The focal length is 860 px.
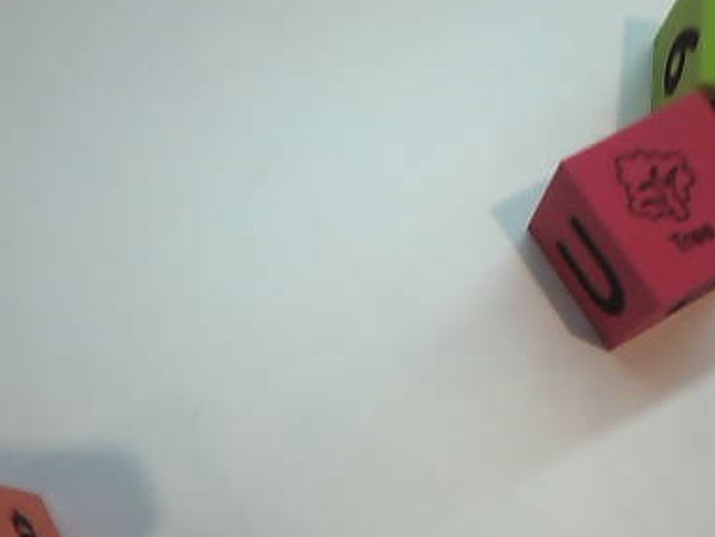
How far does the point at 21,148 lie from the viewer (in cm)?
29.2

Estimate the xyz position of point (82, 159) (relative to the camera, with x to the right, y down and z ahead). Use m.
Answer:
(-0.088, -0.035, 0.291)

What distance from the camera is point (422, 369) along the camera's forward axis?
269 mm

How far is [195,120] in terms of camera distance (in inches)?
11.70

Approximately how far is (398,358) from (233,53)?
12.2 cm

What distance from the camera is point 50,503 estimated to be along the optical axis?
25.4 cm

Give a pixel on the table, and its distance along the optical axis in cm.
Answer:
(207,112), 29.8 cm

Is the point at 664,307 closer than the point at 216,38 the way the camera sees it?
Yes

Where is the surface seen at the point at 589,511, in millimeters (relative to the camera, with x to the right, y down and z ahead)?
(70, 74, 254)

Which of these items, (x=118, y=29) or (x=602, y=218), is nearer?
(x=602, y=218)

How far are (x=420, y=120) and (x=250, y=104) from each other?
5.8cm

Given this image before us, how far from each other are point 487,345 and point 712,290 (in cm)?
7.7

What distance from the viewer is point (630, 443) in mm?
261

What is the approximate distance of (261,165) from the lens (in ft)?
0.96

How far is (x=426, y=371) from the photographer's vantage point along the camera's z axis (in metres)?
0.27

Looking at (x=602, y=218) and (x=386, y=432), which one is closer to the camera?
(x=602, y=218)

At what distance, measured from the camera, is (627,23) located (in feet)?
1.03

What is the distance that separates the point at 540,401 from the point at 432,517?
0.161ft
